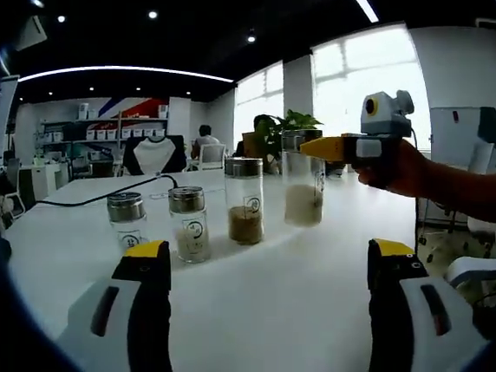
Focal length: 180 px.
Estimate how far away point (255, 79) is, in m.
3.830
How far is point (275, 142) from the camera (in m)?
1.014
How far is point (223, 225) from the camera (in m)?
0.305
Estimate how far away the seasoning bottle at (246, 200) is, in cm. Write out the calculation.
Actual size: about 4.9 cm
Edge pixels: (226, 201), (261, 200)
Apparent size = sqrt((261 - 226)^2 + (201 - 200)^2) = 35 px
Distance from the camera = focal length * actual size / apparent size = 180 * 4.9 / 35 = 25.2 cm
